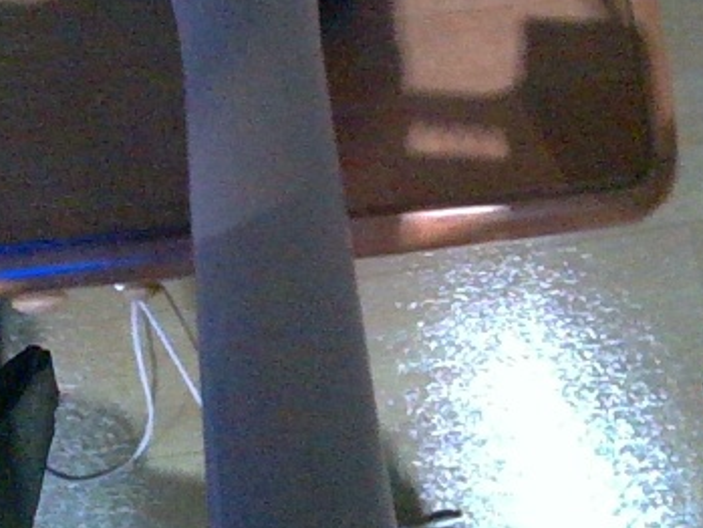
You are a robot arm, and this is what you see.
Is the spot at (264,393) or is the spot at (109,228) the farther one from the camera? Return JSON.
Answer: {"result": "spot at (109,228)"}
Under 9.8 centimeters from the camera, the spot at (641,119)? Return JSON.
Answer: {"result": false}
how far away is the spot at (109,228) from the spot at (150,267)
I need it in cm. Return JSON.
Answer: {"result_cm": 1.4}
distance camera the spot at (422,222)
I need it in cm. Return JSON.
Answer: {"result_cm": 18.6}
